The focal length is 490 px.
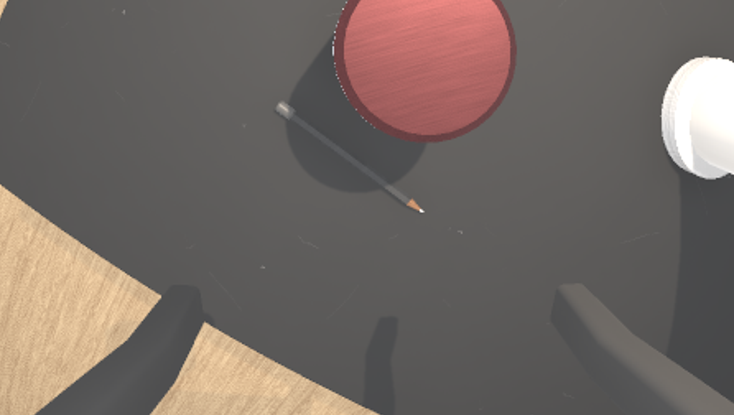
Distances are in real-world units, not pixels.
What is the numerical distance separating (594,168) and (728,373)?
30.8 cm

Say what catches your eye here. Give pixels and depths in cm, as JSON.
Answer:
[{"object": "can", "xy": [425, 51], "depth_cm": 18.0}, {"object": "pencil", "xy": [346, 155], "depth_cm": 29.7}]

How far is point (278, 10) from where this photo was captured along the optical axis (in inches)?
10.72

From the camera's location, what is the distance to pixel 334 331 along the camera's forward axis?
1.127ft

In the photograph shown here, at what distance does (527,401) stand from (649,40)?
0.987 ft

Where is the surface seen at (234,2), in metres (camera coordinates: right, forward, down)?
(-0.079, 0.269, -0.124)

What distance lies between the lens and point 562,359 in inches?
14.38

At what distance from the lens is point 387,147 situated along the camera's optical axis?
30.3 centimetres

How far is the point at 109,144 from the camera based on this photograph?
11.46 inches

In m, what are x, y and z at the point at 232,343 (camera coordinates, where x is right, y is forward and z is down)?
(-0.346, 1.192, 0.351)

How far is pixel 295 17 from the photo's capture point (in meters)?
0.27

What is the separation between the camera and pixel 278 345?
345 mm

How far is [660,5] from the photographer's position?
0.28 m
